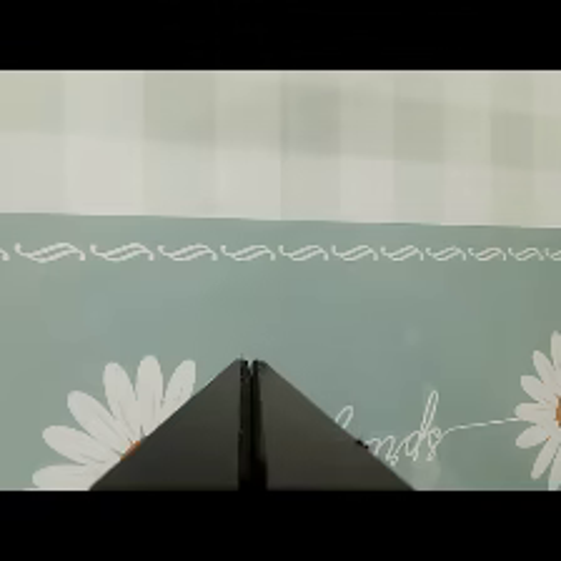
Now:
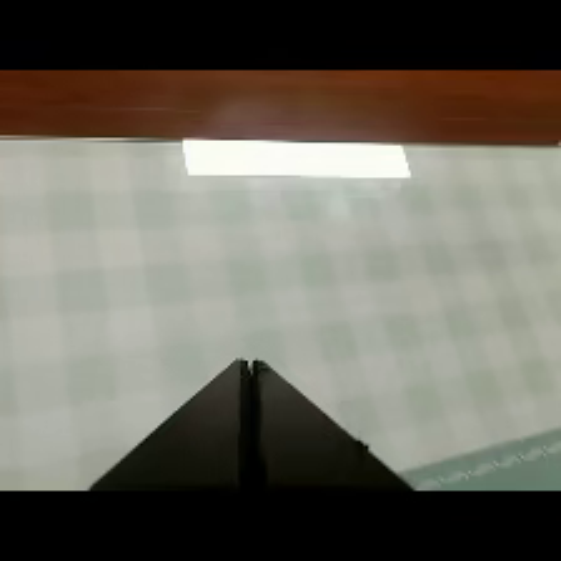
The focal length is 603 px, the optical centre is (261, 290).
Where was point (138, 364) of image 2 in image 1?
out of view
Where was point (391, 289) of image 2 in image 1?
out of view
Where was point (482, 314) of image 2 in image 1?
out of view
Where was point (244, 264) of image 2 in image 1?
out of view
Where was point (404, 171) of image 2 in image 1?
out of view
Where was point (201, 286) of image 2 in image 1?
out of view
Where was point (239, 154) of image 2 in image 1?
out of view
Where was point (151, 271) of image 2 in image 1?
out of view
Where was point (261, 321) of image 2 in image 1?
out of view
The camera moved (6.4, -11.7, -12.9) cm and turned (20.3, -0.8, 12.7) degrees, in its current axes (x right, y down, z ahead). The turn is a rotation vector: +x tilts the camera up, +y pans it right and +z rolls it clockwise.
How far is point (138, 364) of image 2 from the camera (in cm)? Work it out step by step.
Match in image 1: out of view, so can't triangulate
Estimated depth ≈ 49.9 cm
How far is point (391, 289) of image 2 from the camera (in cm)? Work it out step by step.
Match in image 1: out of view, so can't triangulate
Estimated depth ≈ 61.5 cm
